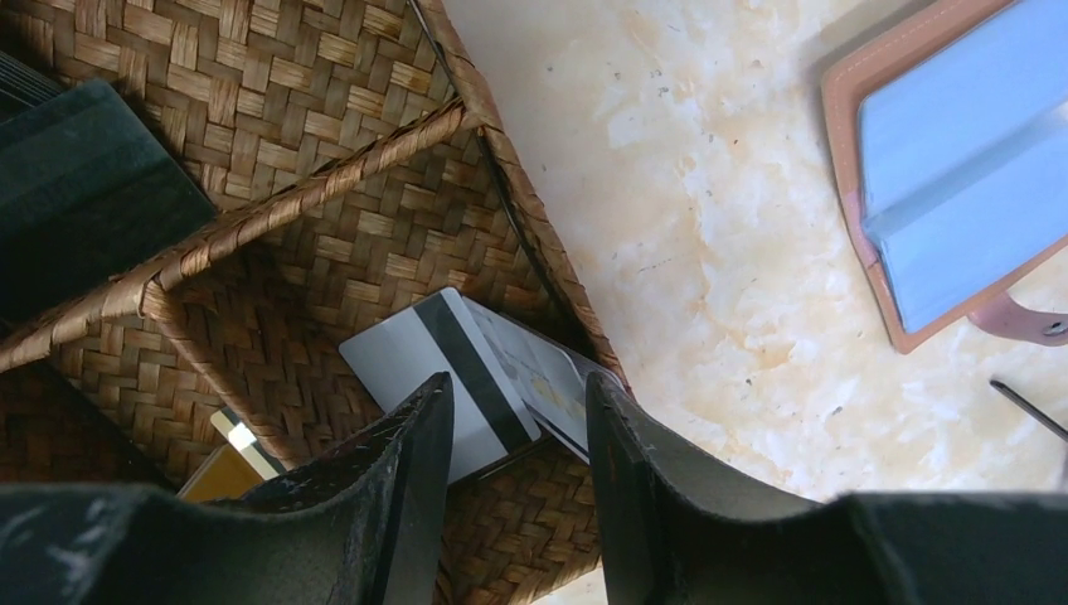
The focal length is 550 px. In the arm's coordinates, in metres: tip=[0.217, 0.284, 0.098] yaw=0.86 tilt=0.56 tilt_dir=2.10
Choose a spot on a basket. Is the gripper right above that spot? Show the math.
Basket: pixel (291, 91)
Going straight down, the gripper lands at: (488, 303)
Error right in the picture ~ -0.065 m
Error up in the picture ~ 0.075 m
Picture right, in the arm's axes = (cos(yaw), sin(yaw)) = (cos(0.86), sin(0.86)) = (0.652, 0.758)
Picture up, in the arm's axes = (-sin(yaw), cos(yaw)) = (-0.758, 0.652)
Move = error right * picture right + error up * picture up = -0.065 * (0.652, 0.758) + 0.075 * (-0.758, 0.652) = (-0.099, 0.000) m
Target = tip + move = (0.217, 0.284) + (-0.099, 0.000) = (0.118, 0.284) m
Distance to move = sqrt((-0.099)**2 + 0.000**2) = 0.099 m
Lined up (within 0.02 m)? 0.099 >= 0.02, so no
